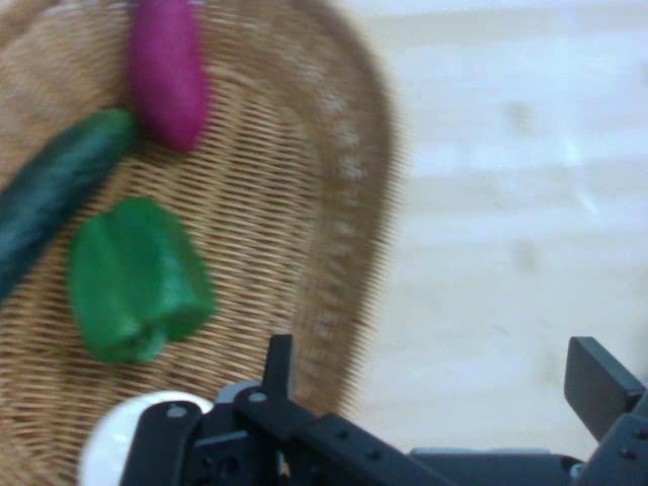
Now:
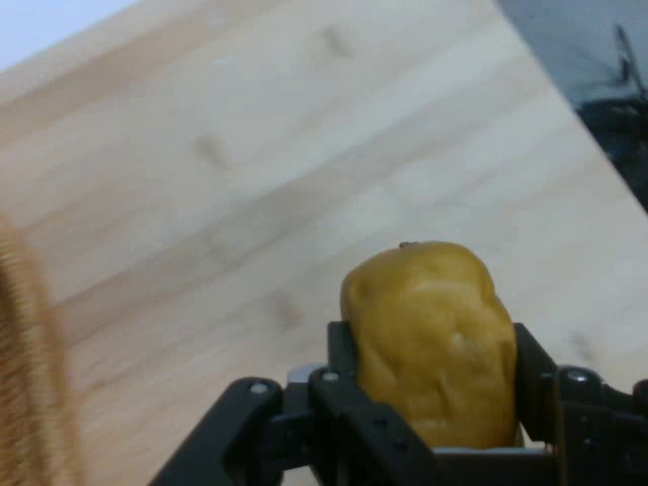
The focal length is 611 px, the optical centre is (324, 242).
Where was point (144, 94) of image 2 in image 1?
[490, 44]
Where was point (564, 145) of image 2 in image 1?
out of view
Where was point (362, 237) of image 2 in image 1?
[620, 221]
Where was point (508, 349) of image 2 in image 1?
out of view
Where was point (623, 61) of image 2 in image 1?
out of view
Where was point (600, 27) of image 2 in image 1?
out of view
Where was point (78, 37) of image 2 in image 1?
out of view
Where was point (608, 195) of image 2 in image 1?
out of view
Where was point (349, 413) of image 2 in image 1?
on the gripper
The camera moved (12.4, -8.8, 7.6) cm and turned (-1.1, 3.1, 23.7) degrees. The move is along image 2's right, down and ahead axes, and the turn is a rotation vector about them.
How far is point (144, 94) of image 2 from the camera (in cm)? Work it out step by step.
Same point in image 1: (490, 44)
Lens distortion: small
Corrected for the turn = (490, 44) rotated by (1.1, -3.1, -23.7) degrees = (362, -10)
Parallax in x = 362 - 144 = 218 px
Pixels from centre = 362 - 324 = 38 px
Depth = (focal length × move right - pixels from centre × move ahead) / parallax = (611 × 12.4 - 38 × 7.6) / 218 = (7576.4 - 288.8) / 218 = 7287.6 / 218 = 33.4 cm
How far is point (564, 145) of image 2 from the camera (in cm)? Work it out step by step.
Same point in image 1: out of view, so can't triangulate
Depth ≈ 33.7 cm
